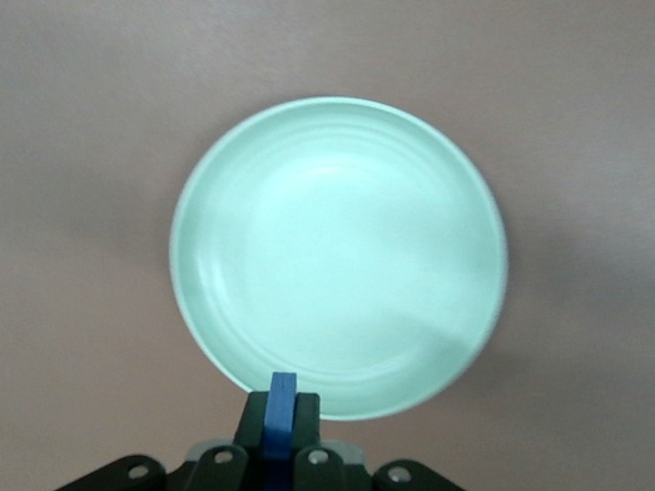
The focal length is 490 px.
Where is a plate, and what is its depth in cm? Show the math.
Location: (338, 246)
Edges: (179, 198), (497, 312)
Apparent size = √((497 - 179)² + (312 - 198)²) = 338 px
Physical size ≈ 20.1 cm
Depth = focal length · physical size / apparent size = 490 · 20.1 / 338 = 29.1 cm
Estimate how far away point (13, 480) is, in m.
0.40
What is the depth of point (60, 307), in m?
0.35
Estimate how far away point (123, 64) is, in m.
0.30
